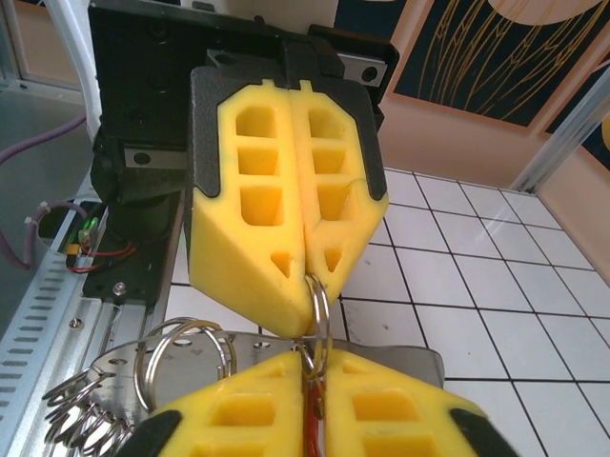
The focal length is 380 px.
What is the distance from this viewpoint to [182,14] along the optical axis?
107 millimetres

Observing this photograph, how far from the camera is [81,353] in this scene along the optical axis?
334 millimetres

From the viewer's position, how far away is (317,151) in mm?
99

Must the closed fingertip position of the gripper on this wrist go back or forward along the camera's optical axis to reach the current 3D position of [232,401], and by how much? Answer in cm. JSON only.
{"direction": "back", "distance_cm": 2.3}

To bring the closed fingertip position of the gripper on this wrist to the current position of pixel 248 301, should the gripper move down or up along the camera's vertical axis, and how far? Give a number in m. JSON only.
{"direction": "up", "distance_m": 0.017}

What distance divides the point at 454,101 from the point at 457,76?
0.155 feet

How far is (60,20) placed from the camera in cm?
33.1

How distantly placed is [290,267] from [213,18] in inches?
3.16

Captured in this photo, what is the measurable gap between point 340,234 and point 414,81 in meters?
0.666

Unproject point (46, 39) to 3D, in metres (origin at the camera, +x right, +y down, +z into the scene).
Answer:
(-0.394, -0.295, 0.569)

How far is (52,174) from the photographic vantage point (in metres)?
0.473

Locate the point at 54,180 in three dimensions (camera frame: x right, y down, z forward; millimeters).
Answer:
(-313, -65, 467)

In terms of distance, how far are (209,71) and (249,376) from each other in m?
0.076

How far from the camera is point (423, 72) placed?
0.662 m

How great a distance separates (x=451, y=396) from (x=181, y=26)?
0.375ft

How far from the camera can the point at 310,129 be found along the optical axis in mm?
107

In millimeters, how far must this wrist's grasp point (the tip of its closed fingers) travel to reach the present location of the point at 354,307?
372

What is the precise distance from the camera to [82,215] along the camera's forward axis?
44.0 centimetres

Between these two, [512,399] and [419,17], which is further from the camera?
[419,17]

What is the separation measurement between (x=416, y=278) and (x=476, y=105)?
403mm

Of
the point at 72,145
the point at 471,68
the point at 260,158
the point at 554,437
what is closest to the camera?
the point at 260,158

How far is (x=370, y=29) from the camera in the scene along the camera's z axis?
604 mm

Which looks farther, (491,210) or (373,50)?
(491,210)

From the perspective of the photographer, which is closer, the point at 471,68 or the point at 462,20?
the point at 462,20

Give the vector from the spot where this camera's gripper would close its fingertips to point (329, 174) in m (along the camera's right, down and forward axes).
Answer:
(0.004, -0.049, 0.004)

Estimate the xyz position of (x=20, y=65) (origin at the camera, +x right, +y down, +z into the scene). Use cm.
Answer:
(-44.2, -26.0, 58.0)

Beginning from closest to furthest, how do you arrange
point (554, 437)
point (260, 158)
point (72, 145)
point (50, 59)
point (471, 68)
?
point (260, 158) < point (554, 437) < point (72, 145) < point (50, 59) < point (471, 68)
